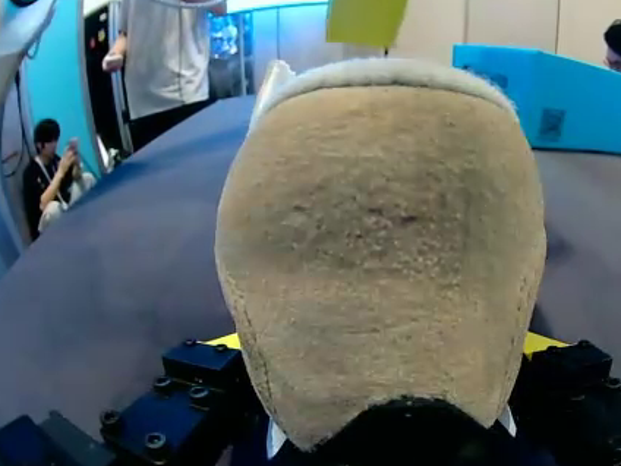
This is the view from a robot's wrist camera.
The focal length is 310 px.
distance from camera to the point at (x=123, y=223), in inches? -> approximately 10.8 in
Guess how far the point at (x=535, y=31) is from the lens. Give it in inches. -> approximately 58.3 in
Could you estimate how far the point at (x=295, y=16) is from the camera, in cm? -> approximately 167.2 cm
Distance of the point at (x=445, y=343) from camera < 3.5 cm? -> no
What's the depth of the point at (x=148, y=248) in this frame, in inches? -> approximately 9.2 in
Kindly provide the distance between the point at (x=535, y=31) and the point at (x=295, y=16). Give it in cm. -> approximately 179.0 cm
